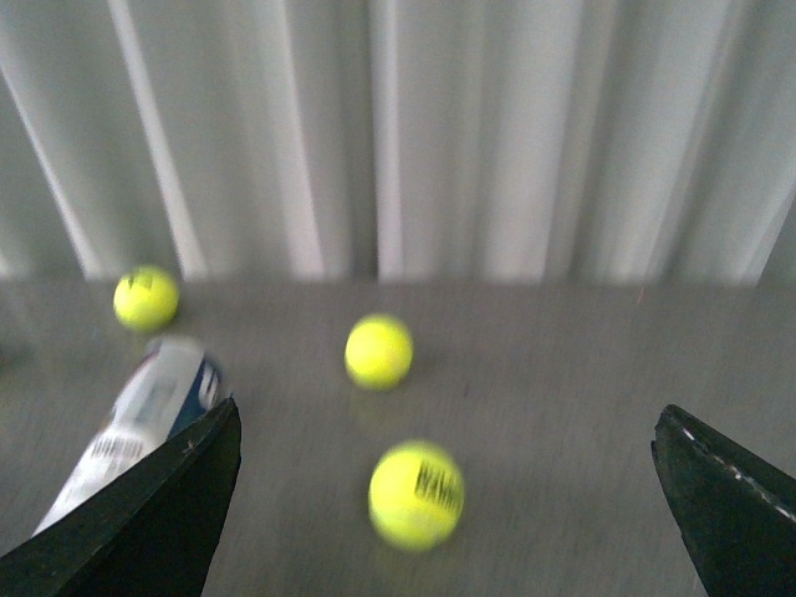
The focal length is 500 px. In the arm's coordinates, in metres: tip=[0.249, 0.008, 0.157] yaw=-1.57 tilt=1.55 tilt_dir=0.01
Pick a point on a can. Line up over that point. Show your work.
Can: at (172, 388)
Going straight down, the gripper lands: below the picture
Error right in the picture ≈ -0.206 m
Error up in the picture ≈ 0.237 m
Picture right, in the arm's axes = (cos(yaw), sin(yaw)) = (cos(-1.57), sin(-1.57)) = (0.001, -1.000)
Picture up, in the arm's axes = (-sin(yaw), cos(yaw)) = (1.000, 0.001)
Move = error right × picture right + error up × picture up = -0.206 × (0.001, -1.000) + 0.237 × (1.000, 0.001) = (0.237, 0.206) m
Target = tip + move = (0.249, 0.008) + (0.237, 0.206) = (0.486, 0.214) m
Distance to move = √(0.237² + 0.206²) = 0.314 m
Lined up already (within 0.02 m)? 0.314 ≥ 0.02, so no
